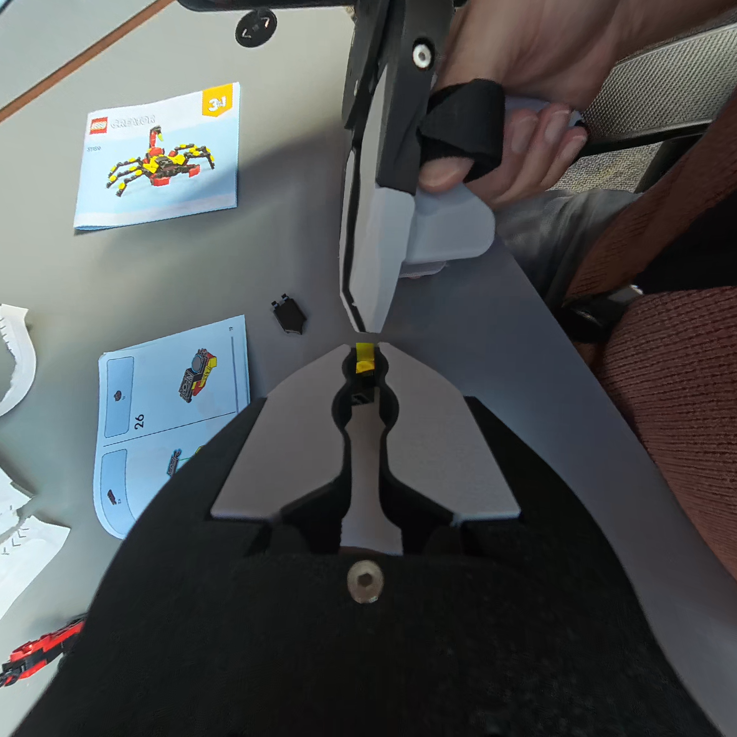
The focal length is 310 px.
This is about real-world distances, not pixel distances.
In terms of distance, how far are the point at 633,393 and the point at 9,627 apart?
1.345 ft

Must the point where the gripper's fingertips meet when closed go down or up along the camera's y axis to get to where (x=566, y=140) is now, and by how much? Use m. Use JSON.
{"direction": "up", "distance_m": 0.095}

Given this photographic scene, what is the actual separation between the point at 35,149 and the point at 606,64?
1.351 ft

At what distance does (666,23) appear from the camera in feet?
0.43

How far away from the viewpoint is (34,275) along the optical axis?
0.806 ft

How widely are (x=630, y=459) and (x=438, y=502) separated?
0.15 metres

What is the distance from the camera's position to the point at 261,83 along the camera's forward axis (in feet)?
0.77

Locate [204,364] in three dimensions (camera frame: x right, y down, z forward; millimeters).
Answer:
(-109, -3, 205)

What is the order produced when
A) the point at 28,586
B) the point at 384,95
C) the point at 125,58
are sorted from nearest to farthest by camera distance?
the point at 384,95 → the point at 28,586 → the point at 125,58

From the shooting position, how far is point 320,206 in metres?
0.21

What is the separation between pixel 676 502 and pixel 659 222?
138 mm

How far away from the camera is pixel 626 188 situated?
0.91 m

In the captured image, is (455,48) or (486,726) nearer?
(486,726)

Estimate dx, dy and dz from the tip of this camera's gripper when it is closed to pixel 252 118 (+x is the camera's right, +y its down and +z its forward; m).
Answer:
(-0.087, -0.177, 0.087)

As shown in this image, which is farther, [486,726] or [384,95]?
[384,95]

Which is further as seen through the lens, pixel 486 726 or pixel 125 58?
pixel 125 58

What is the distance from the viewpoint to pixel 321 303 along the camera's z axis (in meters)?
0.20

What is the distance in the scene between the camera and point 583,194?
1.031 ft

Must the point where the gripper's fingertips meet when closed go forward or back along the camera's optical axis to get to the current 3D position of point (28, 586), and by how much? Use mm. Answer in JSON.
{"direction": "forward", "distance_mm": 66}

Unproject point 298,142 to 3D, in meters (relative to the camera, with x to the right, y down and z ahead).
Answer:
(-0.050, -0.162, 0.221)

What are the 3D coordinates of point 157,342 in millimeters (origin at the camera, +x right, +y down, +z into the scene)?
(-149, -19, 218)

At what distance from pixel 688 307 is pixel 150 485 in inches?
11.22

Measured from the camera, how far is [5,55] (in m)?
0.28

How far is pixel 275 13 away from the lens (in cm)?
24.0

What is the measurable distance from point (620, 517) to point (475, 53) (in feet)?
0.70

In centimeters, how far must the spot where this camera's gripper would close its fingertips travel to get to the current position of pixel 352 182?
7.8

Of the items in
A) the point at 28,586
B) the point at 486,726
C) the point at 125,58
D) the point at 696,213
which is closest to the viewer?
the point at 486,726
